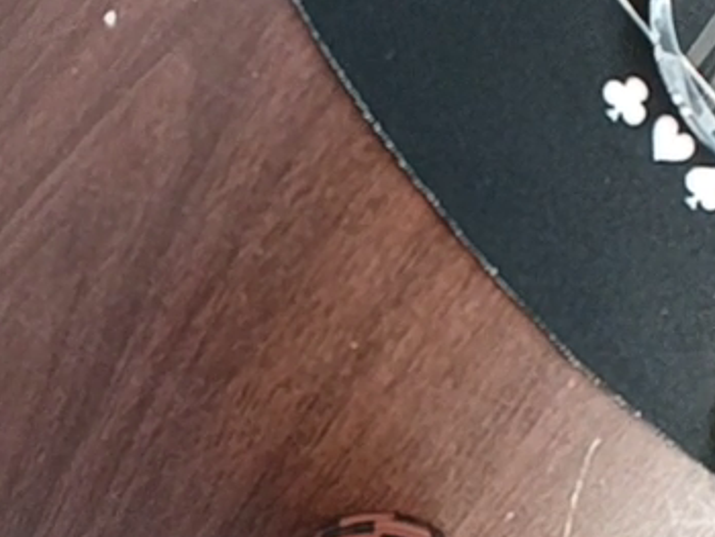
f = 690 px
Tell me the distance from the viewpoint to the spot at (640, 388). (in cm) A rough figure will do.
roughly 12 centimeters
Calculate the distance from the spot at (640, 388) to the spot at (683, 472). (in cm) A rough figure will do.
roughly 2 centimeters
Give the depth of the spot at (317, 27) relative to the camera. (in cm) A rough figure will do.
roughly 12 centimeters
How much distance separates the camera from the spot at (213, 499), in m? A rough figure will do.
roughly 0.12 meters
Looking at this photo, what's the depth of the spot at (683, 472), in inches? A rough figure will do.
roughly 5 inches
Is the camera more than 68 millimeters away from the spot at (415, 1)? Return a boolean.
true
